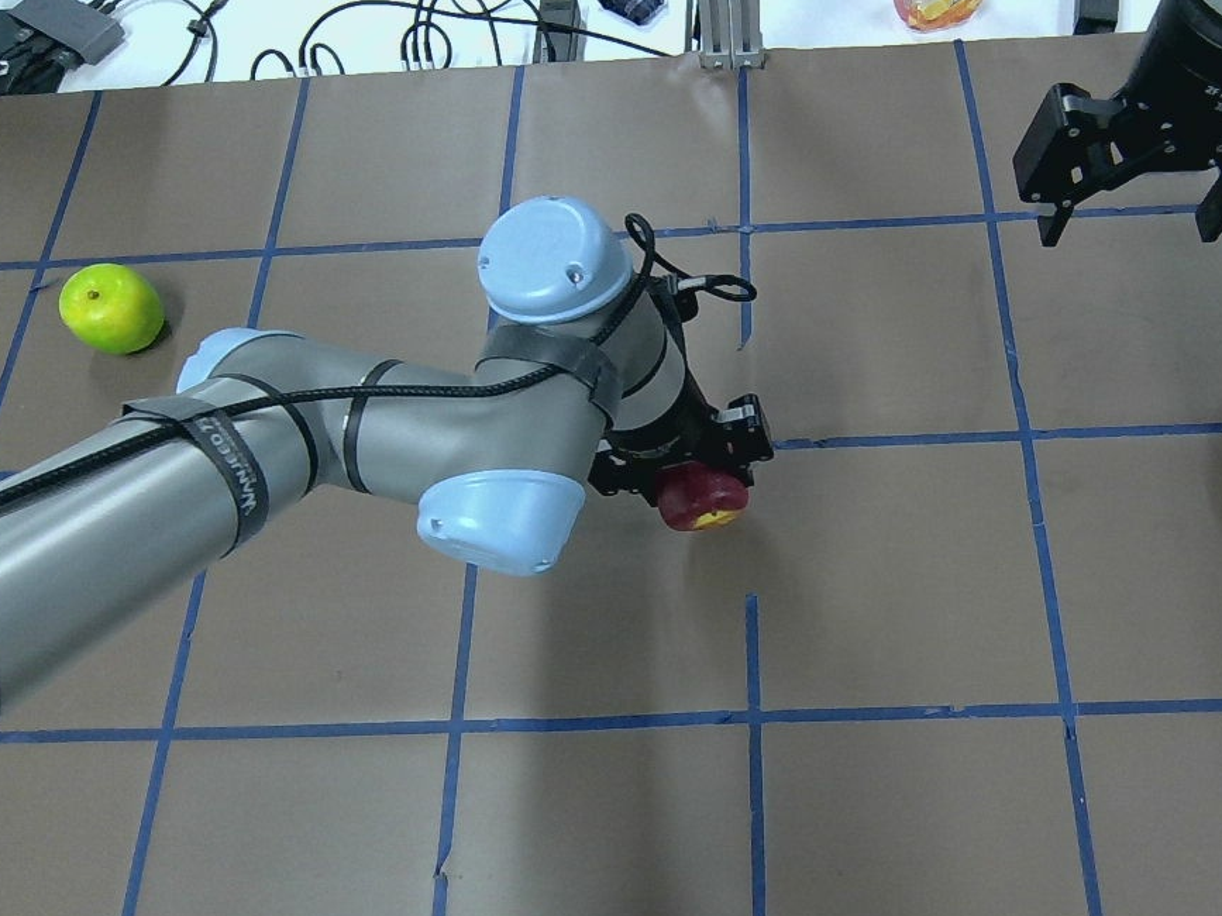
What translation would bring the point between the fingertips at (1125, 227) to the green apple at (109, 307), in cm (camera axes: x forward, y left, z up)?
33.7, 79.9, 0.6
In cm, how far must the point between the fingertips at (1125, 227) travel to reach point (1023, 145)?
10.3
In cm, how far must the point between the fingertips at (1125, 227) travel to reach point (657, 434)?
30.9
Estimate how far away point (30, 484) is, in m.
0.380
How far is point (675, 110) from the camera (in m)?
1.047
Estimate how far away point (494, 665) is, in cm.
81.2
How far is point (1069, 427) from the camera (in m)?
0.873
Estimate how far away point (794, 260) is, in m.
0.960
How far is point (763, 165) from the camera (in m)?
1.010
